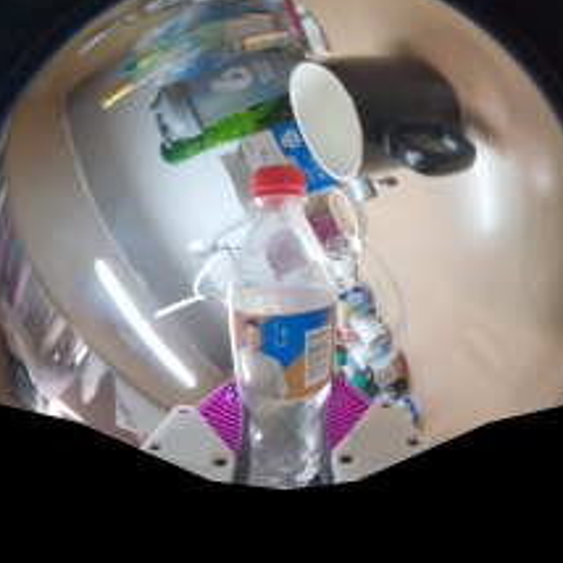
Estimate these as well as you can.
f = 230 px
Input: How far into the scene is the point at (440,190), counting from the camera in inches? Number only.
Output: 6.2
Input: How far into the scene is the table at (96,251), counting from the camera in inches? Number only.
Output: 13.5
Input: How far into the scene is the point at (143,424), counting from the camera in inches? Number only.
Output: 10.4
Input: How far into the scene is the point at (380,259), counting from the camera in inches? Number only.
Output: 13.8
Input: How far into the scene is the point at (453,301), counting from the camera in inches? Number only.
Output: 7.8
